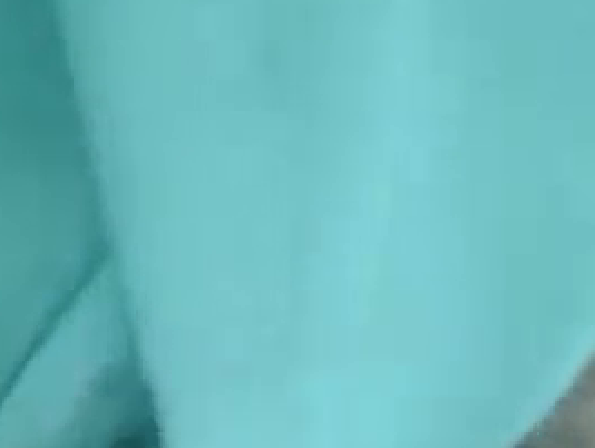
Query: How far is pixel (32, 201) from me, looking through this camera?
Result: 107 millimetres
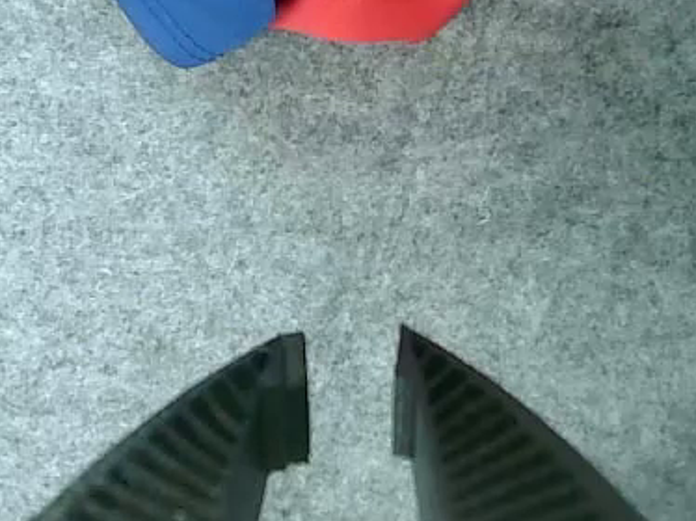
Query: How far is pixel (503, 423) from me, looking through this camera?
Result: 113 millimetres
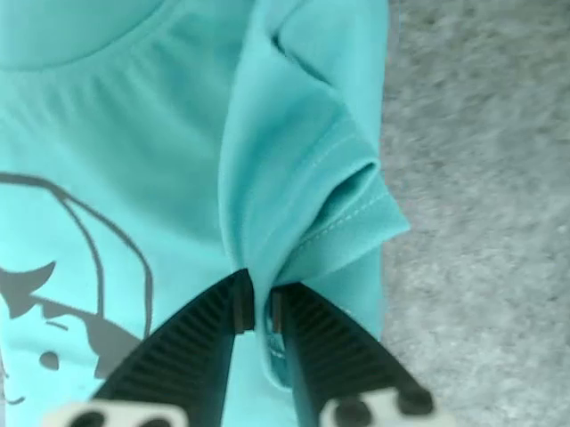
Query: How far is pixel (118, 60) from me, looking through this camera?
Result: 130 millimetres
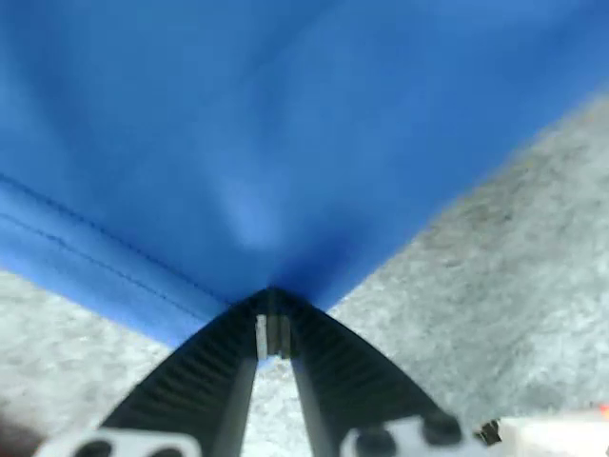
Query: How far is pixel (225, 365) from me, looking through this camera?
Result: 99 millimetres
